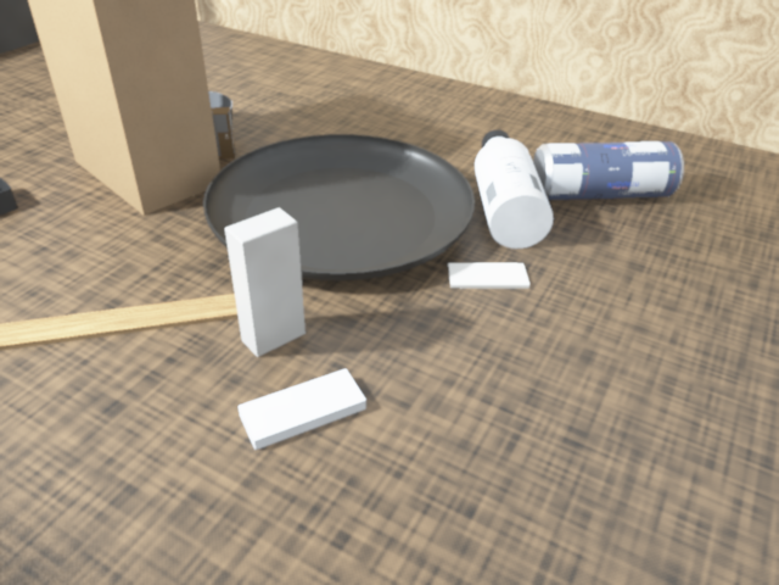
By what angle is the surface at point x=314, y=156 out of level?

Approx. 23°.

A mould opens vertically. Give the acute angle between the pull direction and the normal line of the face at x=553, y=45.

Approx. 90°.

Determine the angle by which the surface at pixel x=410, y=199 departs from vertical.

Approx. 90°.

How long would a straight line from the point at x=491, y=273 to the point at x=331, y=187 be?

Approx. 20 cm.

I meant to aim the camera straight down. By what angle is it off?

Approx. 51°.

